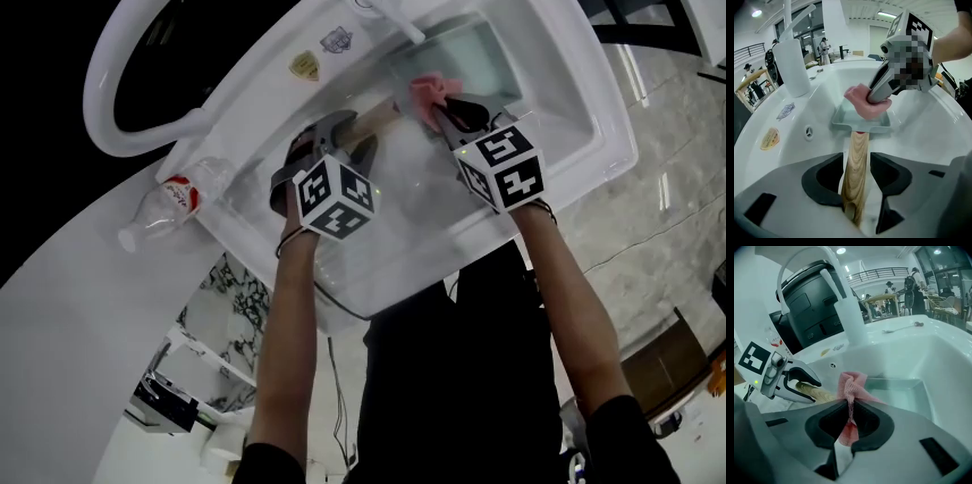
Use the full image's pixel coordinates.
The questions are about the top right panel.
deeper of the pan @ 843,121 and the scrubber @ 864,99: The pan
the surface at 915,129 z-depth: 189 millimeters
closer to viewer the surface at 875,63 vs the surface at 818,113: The surface at 818,113
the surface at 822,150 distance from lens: 139 millimeters
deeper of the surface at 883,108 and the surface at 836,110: The surface at 836,110
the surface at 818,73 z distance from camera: 250 millimeters
